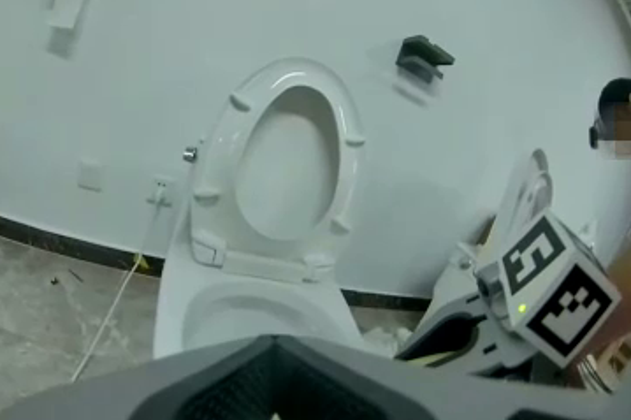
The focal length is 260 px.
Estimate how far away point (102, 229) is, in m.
0.863
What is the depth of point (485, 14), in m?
0.787
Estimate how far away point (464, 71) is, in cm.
87.1
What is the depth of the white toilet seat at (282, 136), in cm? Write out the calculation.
Real size ~ 45.0 cm
Edge pixels: (261, 276), (295, 58)
Size in the image = sqrt((295 - 261)**2 + (276 - 58)**2) = 221 px
Depth = focal length * real size / size in the image = 260 * 45.0 / 221 = 52.9 cm
